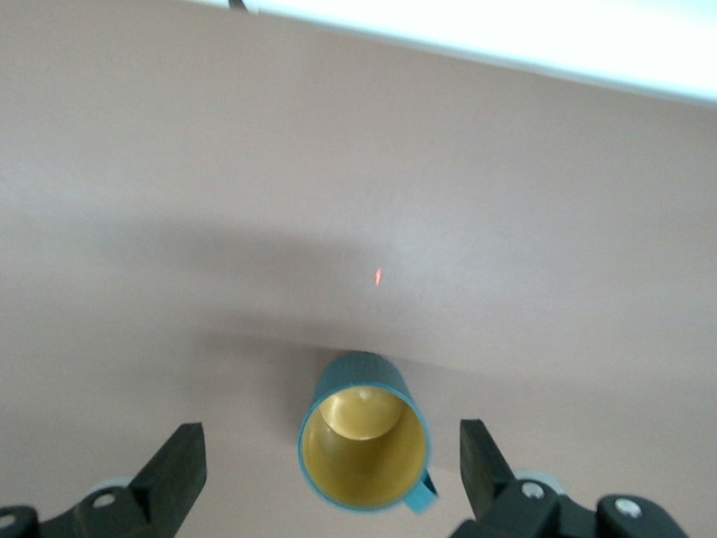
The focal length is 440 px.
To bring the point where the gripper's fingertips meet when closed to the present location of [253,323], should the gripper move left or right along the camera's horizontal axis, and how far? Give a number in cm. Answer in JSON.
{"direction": "left", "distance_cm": 7.8}

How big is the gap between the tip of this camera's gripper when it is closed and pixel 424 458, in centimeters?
13.9

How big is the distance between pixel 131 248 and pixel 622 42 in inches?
17.30

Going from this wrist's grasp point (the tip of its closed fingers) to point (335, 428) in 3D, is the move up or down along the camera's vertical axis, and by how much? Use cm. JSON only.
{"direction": "down", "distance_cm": 7.2}

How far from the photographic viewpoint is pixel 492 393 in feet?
1.192

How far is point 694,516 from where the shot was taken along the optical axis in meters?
0.369

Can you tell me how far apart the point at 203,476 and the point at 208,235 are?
24.2 centimetres

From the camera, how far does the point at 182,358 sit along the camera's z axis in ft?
1.175

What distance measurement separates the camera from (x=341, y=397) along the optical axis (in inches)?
14.16

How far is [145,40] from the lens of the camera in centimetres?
35.3

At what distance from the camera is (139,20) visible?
353 mm

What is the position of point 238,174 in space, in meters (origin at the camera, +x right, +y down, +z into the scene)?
(-0.101, -0.079, 0.356)

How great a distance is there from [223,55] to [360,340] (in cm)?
26.0

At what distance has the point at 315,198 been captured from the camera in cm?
35.7

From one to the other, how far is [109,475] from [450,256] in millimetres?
339

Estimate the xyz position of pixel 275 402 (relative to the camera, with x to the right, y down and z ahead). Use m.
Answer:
(-0.072, 0.110, 0.360)

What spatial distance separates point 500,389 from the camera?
363 mm

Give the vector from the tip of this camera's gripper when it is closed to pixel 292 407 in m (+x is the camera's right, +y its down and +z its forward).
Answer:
(-0.046, 0.054, 0.197)

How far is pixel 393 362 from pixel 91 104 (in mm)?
328

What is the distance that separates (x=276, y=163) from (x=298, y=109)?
0.048 metres

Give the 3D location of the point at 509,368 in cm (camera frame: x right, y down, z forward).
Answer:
(12.4, 8.2, 36.3)

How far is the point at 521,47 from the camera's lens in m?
0.356
